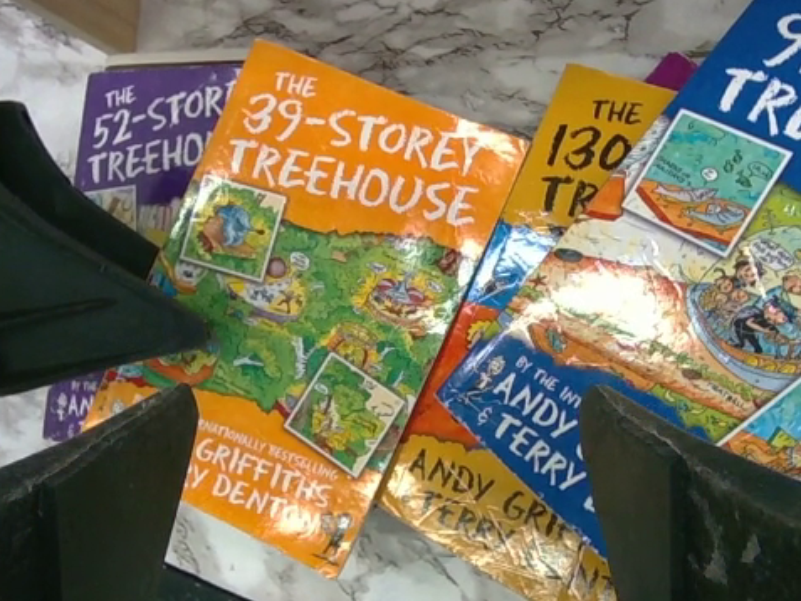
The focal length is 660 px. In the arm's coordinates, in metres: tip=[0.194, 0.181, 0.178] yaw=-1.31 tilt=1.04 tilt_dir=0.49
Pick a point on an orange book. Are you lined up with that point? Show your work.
Orange book: at (343, 202)
Spot straight below the gripper: (492, 401)
Error right in the picture: about -0.062 m
Error up in the picture: about 0.084 m
Picture right, in the arm's axes = (cos(yaw), sin(yaw)) = (cos(-1.31), sin(-1.31)) = (0.258, -0.966)
Picture up, in the arm's axes = (-sin(yaw), cos(yaw)) = (0.966, 0.258)
Move = error right * picture right + error up * picture up = -0.062 * (0.258, -0.966) + 0.084 * (0.966, 0.258) = (0.065, 0.082) m
New position = tip + move = (0.194, 0.181) + (0.065, 0.082) = (0.259, 0.263) m
Distance to move = sqrt(0.065^2 + 0.082^2) = 0.105 m
Lined up (within 0.02 m)? 0.105 >= 0.02, so no
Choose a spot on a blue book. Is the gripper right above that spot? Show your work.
Blue book: at (768, 257)
Spot straight below the gripper: (492, 401)
Error right in the picture: about 0.092 m
Error up in the picture: about 0.044 m
Picture right, in the arm's axes = (cos(yaw), sin(yaw)) = (cos(-1.31), sin(-1.31)) = (0.258, -0.966)
Picture up, in the arm's axes = (-sin(yaw), cos(yaw)) = (0.966, 0.258)
Move = error right * picture right + error up * picture up = 0.092 * (0.258, -0.966) + 0.044 * (0.966, 0.258) = (0.066, -0.078) m
New position = tip + move = (0.194, 0.181) + (0.066, -0.078) = (0.260, 0.103) m
Distance to move = sqrt(0.066^2 + (-0.078)^2) = 0.102 m
Lined up (within 0.02 m)? 0.102 >= 0.02, so no
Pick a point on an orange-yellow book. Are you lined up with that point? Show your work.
Orange-yellow book: at (450, 487)
Spot straight below the gripper: (492, 401)
Error right in the picture: about -0.024 m
Error up in the picture: about -0.034 m
Picture right, in the arm's axes = (cos(yaw), sin(yaw)) = (cos(-1.31), sin(-1.31)) = (0.258, -0.966)
Picture up, in the arm's axes = (-sin(yaw), cos(yaw)) = (0.966, 0.258)
Move = error right * picture right + error up * picture up = -0.024 * (0.258, -0.966) + (-0.034) * (0.966, 0.258) = (-0.039, 0.014) m
New position = tip + move = (0.194, 0.181) + (-0.039, 0.014) = (0.155, 0.195) m
Distance to move = sqrt((-0.039)^2 + 0.014^2) = 0.041 m
Lined up (within 0.02 m)? 0.041 >= 0.02, so no
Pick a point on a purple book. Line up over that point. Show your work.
Purple book: at (148, 114)
Spot straight below the gripper: (492, 401)
Error right in the picture: about -0.177 m
Error up in the picture: about 0.147 m
Picture right, in the arm's axes = (cos(yaw), sin(yaw)) = (cos(-1.31), sin(-1.31)) = (0.258, -0.966)
Picture up, in the arm's axes = (-sin(yaw), cos(yaw)) = (0.966, 0.258)
Move = error right * picture right + error up * picture up = -0.177 * (0.258, -0.966) + 0.147 * (0.966, 0.258) = (0.096, 0.209) m
New position = tip + move = (0.194, 0.181) + (0.096, 0.209) = (0.290, 0.390) m
Distance to move = sqrt(0.096^2 + 0.209^2) = 0.230 m
Lined up before the move (within 0.02 m)? 0.230 >= 0.02, so no
